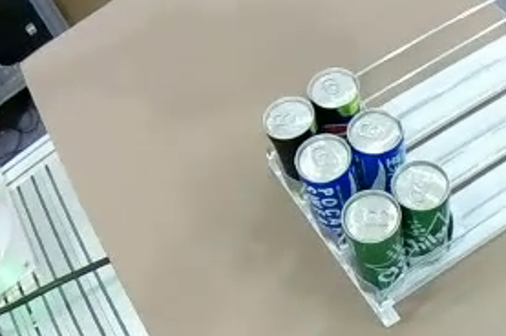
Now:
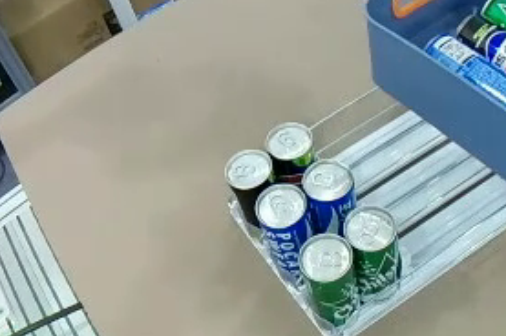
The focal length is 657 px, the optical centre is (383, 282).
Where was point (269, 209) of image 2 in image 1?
[310, 161]
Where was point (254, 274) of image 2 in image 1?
[293, 231]
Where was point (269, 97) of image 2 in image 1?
[312, 42]
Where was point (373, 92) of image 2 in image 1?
[427, 37]
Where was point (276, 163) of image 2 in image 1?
[319, 111]
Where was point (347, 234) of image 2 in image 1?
[396, 191]
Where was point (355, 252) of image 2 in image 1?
[403, 211]
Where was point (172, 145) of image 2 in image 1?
[208, 91]
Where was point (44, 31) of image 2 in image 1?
out of view
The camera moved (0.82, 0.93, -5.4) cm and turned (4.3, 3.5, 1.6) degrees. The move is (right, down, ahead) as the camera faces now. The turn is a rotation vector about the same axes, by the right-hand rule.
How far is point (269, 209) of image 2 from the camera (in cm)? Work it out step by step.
In image 1: (310, 161)
Lens distortion: small
Corrected for the turn = (310, 161) rotated by (-4.3, -3.5, -1.6) degrees = (267, 213)
Parallax in y = 213 - 209 = 4 px, too small to triangulate
Depth ≈ 64.6 cm
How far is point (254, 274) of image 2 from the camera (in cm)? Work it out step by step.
In image 1: (293, 231)
Lens distortion: small
Corrected for the turn = (293, 231) rotated by (-4.3, -3.5, -1.6) degrees = (251, 283)
Parallax in y = 283 - 274 = 9 px, too small to triangulate
Depth ≈ 77.3 cm
